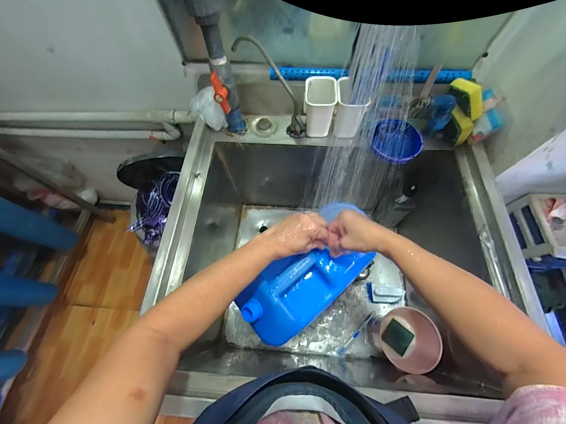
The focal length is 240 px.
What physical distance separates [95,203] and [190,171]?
47.79 inches

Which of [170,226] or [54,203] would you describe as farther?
[54,203]

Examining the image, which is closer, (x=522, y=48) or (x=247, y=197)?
(x=522, y=48)

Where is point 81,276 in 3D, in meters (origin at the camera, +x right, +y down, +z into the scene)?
(-1.171, 0.372, 1.382)

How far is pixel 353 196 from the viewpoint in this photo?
91.3 centimetres

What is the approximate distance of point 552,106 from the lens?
43.6cm

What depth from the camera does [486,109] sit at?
54.1 centimetres

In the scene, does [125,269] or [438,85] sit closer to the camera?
[438,85]

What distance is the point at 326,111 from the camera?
57.6 centimetres

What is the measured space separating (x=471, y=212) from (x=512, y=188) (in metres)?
0.164

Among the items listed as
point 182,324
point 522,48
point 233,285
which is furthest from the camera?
point 522,48

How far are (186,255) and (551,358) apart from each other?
1.785 feet

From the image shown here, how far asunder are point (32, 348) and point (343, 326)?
64.02 inches

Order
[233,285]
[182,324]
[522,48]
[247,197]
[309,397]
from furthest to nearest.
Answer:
[247,197], [522,48], [233,285], [182,324], [309,397]

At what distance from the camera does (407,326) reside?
70.0cm

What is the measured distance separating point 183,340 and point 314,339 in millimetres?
583

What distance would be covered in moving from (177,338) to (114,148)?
1.400 meters

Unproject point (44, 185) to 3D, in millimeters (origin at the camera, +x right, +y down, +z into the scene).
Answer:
(-1187, -129, 1183)

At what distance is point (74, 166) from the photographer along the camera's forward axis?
3.896 feet

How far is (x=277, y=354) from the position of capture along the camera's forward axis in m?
0.760

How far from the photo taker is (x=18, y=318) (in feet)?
3.813

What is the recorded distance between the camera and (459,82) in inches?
21.31

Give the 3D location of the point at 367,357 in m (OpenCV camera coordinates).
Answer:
(0.267, 0.456, 0.747)
